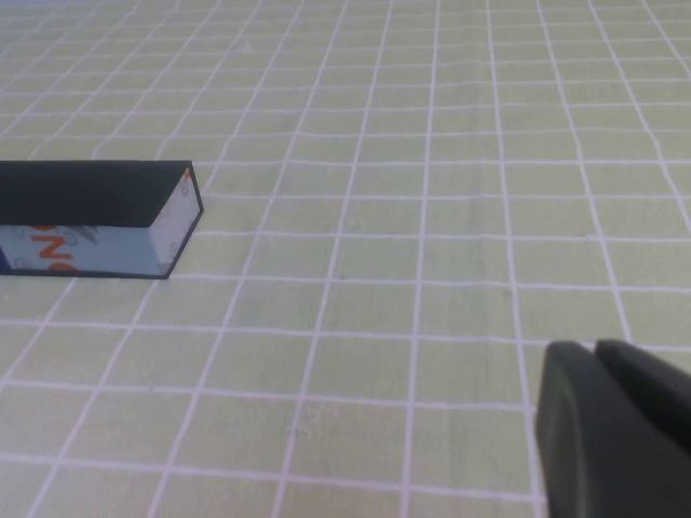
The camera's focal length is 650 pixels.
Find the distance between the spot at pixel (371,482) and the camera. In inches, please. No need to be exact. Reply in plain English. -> I'd estimate 11 inches.
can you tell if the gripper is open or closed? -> not clear from this view
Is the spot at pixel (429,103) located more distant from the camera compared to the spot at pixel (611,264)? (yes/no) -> yes
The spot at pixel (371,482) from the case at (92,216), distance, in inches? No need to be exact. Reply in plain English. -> About 8 inches apart.
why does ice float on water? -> ice is less dense than liquid water, so it floats.
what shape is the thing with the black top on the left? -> it's a long rectangular box shape, cut off by the left edge of the photo.
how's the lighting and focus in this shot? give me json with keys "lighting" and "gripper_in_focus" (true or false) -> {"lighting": "fairly even", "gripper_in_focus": false}
